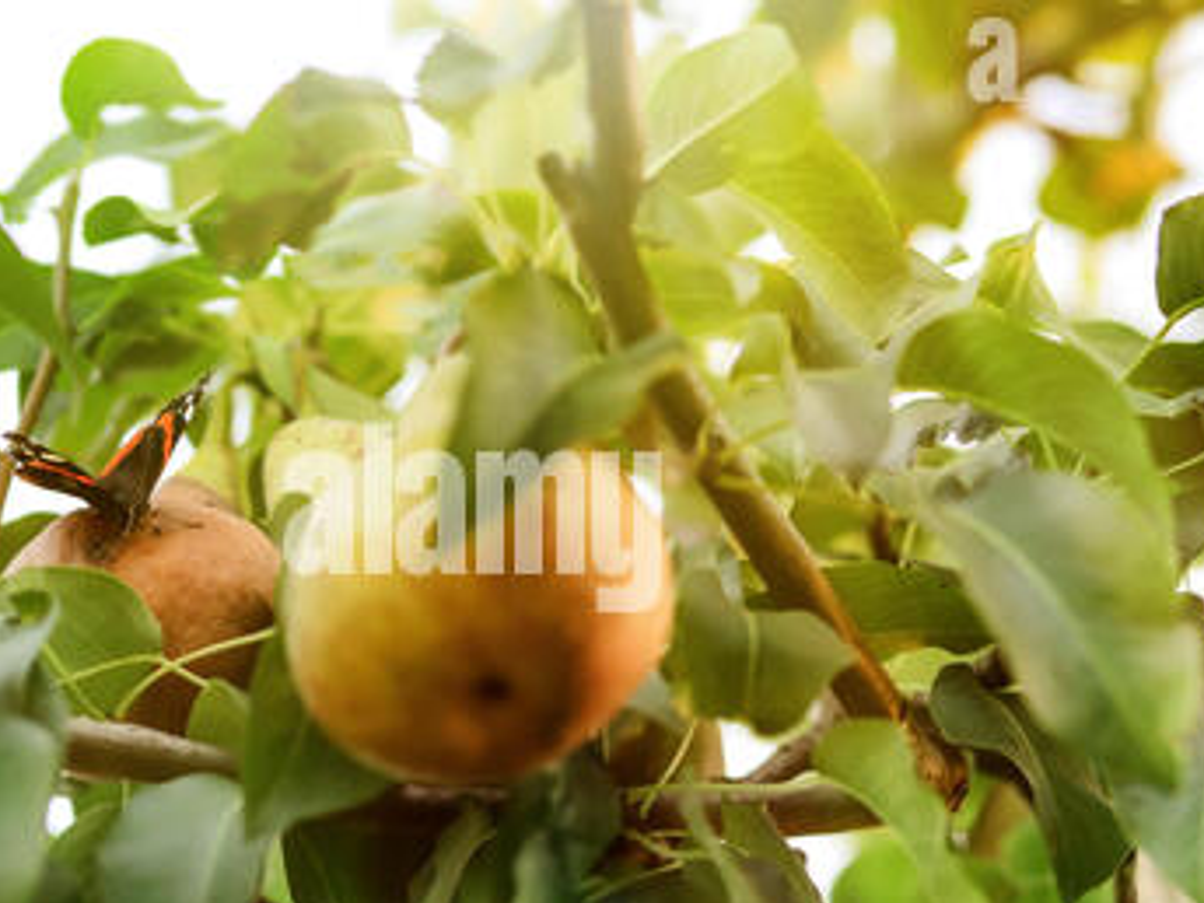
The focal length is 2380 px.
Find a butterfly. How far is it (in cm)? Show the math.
Location: (117, 474)
Opposite edges: (26, 481), (176, 446)
Apparent size = sqrt((176 - 26)^2 + (481 - 446)^2) = 154 px
Real size: about 3.3 cm
Distance from the camera = focal length * real size / apparent size = 2380 * 3.3 / 154 = 51.0 cm
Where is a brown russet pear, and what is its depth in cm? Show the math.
Location: (488, 635)
Opposite edges: (306, 701), (666, 568)
Apparent size = sqrt((666 - 306)^2 + (701 - 568)^2) = 384 px
Real size: about 6.6 cm
Distance from the camera = focal length * real size / apparent size = 2380 * 6.6 / 384 = 40.9 cm
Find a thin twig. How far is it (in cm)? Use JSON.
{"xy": [33, 390], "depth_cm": 60.3}
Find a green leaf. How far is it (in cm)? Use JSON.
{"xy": [918, 834], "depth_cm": 43.4}
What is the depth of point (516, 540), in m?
0.405
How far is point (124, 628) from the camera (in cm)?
48.3
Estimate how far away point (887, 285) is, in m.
0.478
